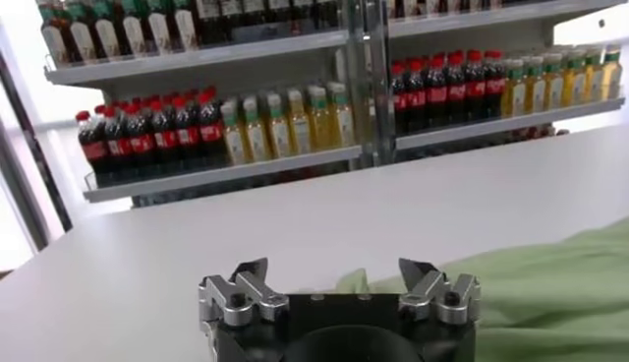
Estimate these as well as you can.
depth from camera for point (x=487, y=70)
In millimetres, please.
The depth is 1084 millimetres.
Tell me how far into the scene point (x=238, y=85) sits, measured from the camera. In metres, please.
It's about 1.298 metres away.
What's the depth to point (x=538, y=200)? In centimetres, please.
Around 40.8 centimetres.
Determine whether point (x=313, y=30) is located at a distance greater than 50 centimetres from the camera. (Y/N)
Y
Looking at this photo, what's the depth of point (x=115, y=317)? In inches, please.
Estimated at 12.1 inches.
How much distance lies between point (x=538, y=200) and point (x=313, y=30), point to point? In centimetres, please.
Approximately 82.4 centimetres.
